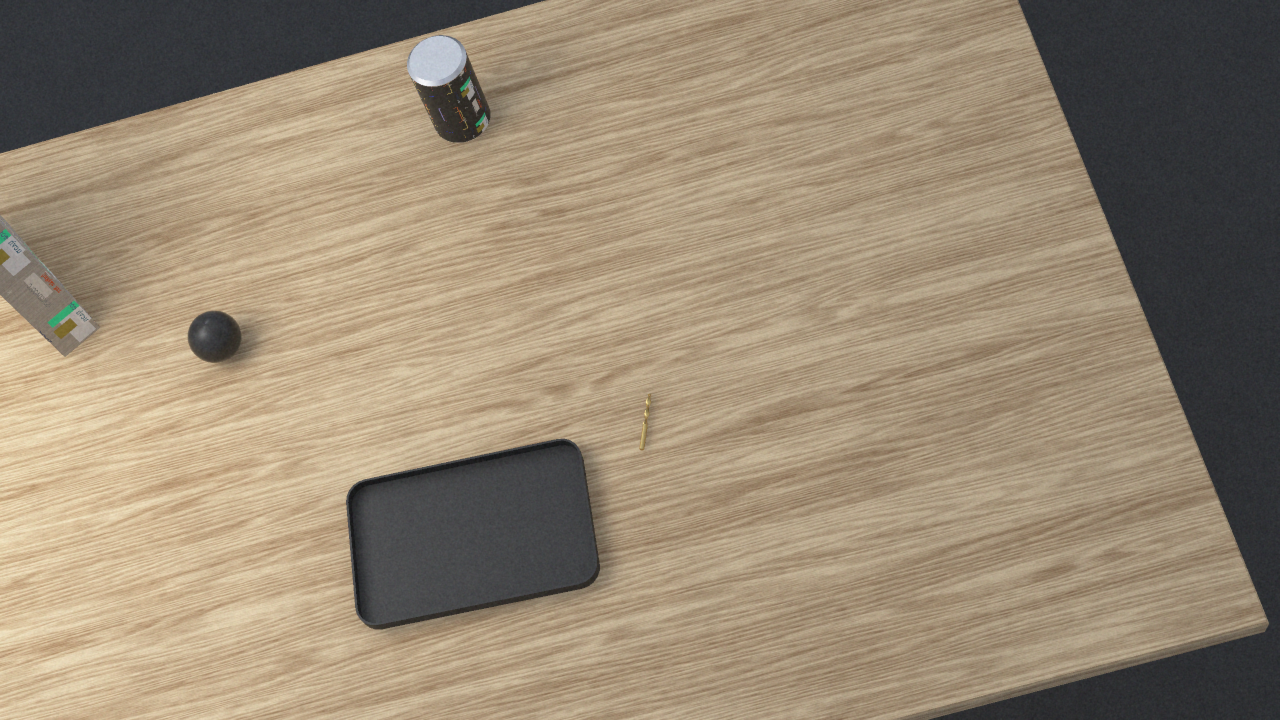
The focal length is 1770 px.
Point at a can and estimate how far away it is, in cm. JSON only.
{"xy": [449, 88], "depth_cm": 190.3}
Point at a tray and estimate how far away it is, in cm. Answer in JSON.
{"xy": [471, 534], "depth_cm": 179.1}
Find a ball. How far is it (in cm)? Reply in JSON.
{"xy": [214, 336], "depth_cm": 188.0}
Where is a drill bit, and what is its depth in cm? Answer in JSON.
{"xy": [645, 424], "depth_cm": 181.1}
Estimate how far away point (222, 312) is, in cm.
190.2
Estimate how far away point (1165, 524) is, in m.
1.687
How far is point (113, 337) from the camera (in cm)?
196.1
